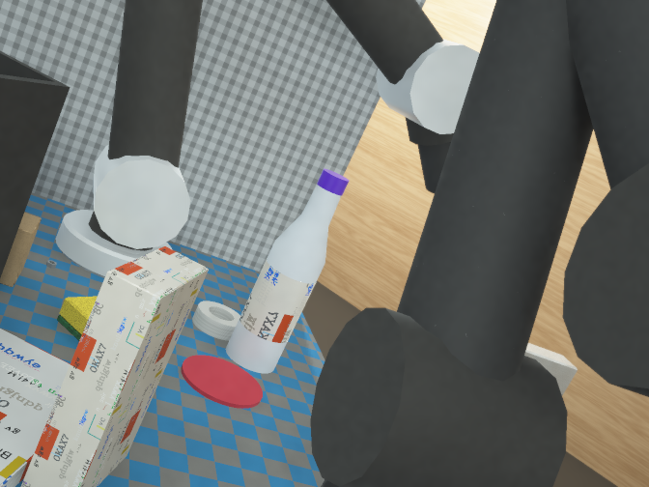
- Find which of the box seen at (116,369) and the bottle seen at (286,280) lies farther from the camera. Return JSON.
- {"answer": "bottle"}
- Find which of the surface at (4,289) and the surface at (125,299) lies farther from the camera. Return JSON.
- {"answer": "surface at (4,289)"}
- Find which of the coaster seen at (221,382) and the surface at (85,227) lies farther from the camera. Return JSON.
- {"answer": "surface at (85,227)"}
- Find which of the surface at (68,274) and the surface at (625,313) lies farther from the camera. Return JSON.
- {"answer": "surface at (68,274)"}
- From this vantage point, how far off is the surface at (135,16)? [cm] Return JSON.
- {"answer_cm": 80.0}
